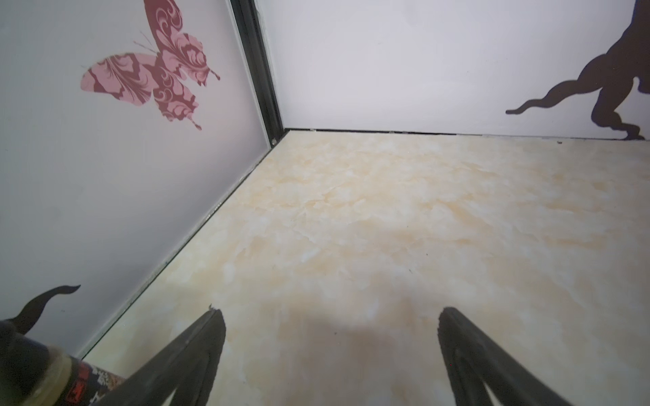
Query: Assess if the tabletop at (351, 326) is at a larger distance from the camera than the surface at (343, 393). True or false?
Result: true
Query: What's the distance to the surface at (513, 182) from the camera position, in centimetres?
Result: Around 30.7 centimetres.
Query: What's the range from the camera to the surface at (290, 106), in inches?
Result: Somewhere near 20.1 inches.
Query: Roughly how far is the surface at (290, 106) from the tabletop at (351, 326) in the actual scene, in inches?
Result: I'd say 17.4 inches.
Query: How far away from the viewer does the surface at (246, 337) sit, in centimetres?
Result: About 19.3 centimetres from the camera.
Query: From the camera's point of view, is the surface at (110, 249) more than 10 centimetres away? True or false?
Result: true
